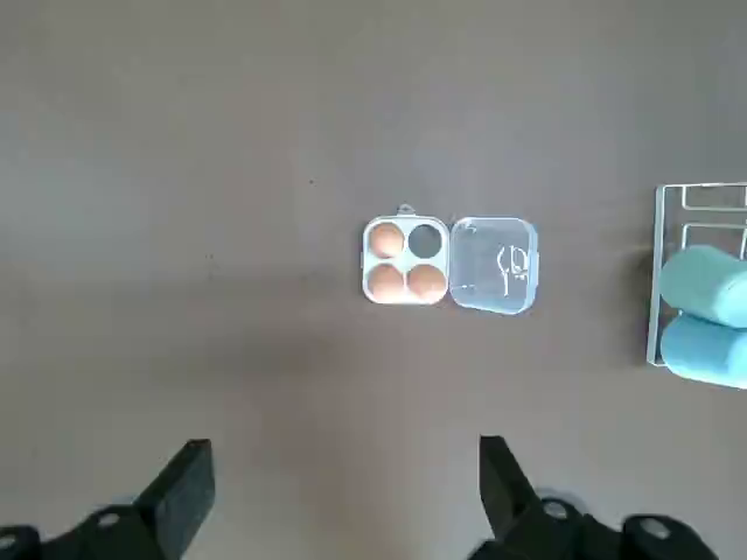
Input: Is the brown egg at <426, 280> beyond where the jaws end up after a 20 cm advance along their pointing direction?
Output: yes
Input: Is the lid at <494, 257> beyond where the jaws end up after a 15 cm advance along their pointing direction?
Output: yes
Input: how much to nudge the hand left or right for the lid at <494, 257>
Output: Best guess: 14 cm right.
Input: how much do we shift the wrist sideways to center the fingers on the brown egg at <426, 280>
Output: 7 cm right, more or less.
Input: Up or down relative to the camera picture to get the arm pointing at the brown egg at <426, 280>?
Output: Up, as the camera sees it.
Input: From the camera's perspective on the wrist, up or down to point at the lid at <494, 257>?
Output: Move the hand up.
